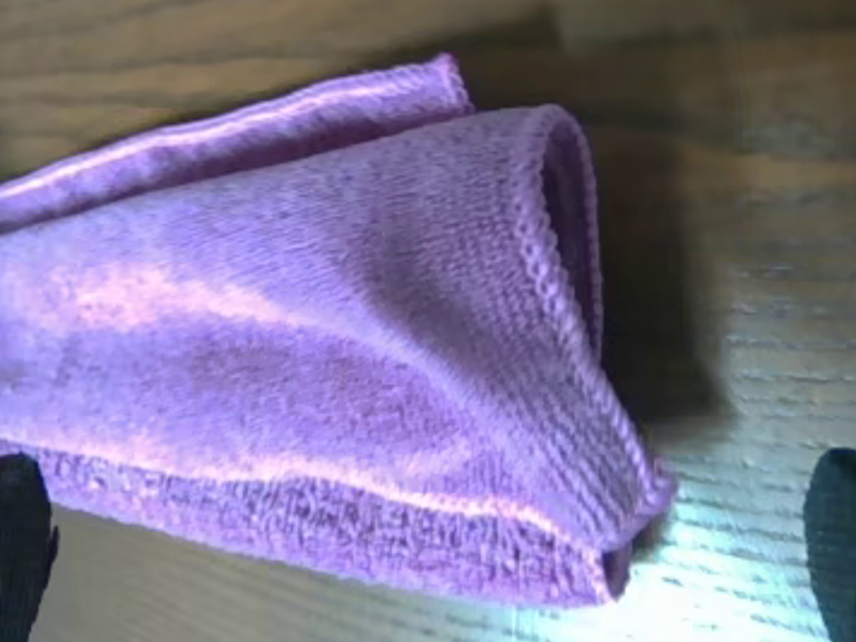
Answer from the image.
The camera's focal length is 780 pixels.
Input: right of the claw: the soft lilac cloth located at column 275, row 294? (Y/N)
Output: N
Input: I need the approach-axis distance from the fingertips to the soft lilac cloth located at column 275, row 294.
Output: 66 mm
